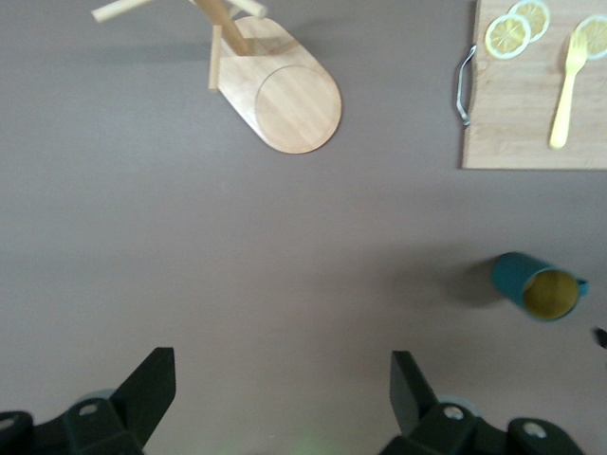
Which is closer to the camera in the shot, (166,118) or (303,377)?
(166,118)

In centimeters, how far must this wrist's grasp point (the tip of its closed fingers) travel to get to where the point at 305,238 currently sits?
43.6

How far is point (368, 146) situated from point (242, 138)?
0.640 ft

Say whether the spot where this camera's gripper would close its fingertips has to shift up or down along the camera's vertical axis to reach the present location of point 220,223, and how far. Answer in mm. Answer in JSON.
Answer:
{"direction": "up", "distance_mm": 76}

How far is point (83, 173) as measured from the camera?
1.908 ft

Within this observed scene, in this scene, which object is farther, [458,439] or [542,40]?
[542,40]

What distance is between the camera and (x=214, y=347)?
638 mm

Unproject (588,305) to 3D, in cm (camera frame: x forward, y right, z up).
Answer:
(61.5, 47.6, -12.5)

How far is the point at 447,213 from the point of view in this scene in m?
0.586

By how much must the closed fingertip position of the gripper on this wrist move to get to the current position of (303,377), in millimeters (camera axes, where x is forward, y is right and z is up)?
(482, 6, -196)

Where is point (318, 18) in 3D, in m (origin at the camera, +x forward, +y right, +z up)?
(0.533, 0.017, 0.311)

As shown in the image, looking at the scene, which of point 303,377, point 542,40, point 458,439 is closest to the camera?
point 458,439

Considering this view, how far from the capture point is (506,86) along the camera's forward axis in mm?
531

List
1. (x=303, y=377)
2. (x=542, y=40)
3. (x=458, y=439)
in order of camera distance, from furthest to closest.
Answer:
(x=303, y=377)
(x=542, y=40)
(x=458, y=439)

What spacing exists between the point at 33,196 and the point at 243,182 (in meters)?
0.343

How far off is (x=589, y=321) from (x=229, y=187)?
644 mm

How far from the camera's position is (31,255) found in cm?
60.9

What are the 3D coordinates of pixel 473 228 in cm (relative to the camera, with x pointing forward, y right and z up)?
(59.1, 27.0, 0.4)

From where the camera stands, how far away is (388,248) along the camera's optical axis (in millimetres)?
598

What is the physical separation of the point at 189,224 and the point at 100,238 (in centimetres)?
15.2

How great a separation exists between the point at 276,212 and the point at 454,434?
1.670 feet

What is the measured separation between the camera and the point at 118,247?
1.984ft

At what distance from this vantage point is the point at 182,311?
0.625m

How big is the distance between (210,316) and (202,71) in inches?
15.45

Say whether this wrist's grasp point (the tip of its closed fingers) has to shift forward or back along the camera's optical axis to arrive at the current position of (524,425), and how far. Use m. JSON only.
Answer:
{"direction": "back", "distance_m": 0.067}

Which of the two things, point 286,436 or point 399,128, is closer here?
point 399,128

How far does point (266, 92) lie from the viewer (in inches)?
21.49
